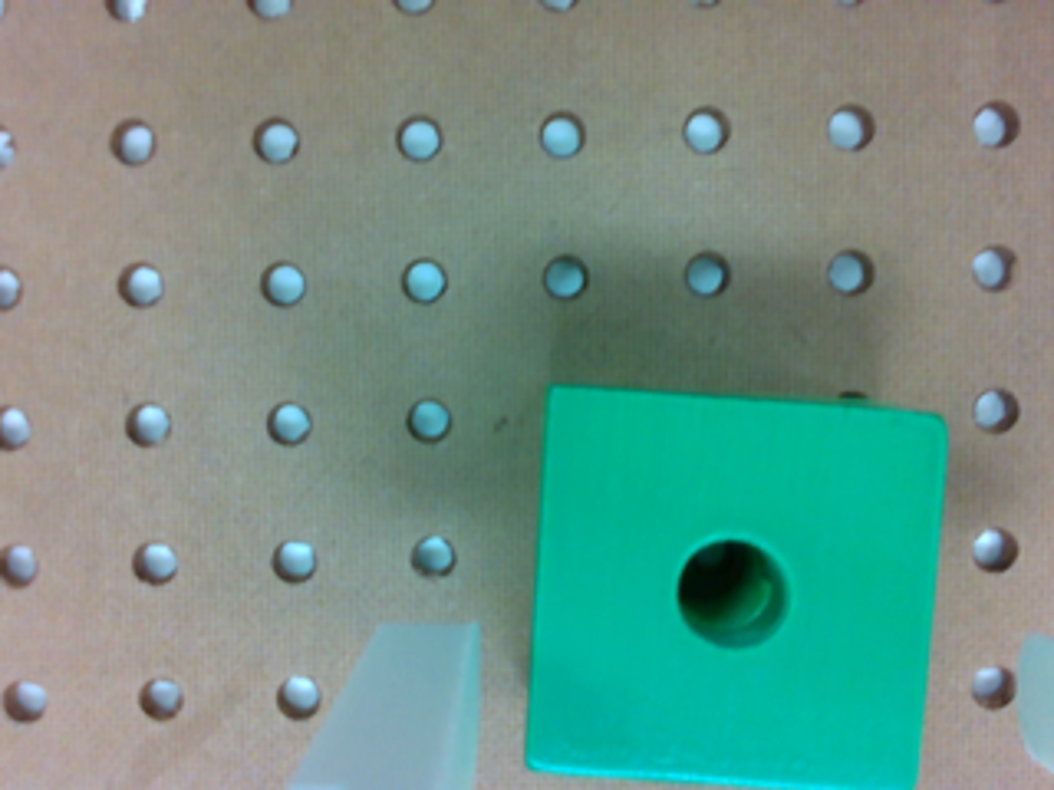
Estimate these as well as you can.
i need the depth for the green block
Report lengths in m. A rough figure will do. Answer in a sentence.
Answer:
The distance between the lens and the green block is 0.17 meters.
